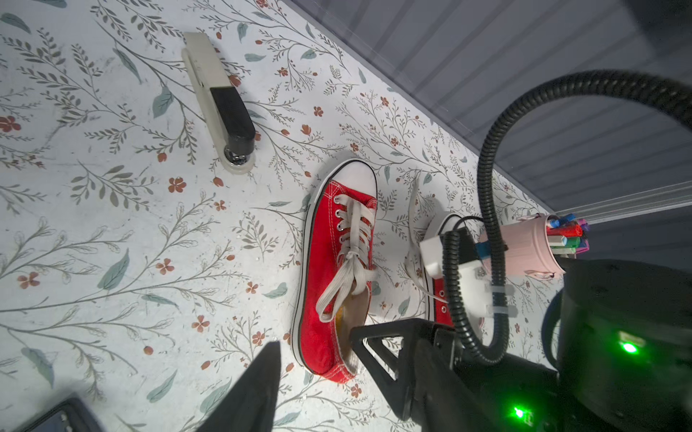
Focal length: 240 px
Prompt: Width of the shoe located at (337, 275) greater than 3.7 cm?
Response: Yes

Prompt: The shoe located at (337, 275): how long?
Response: Approx. 25.0 cm

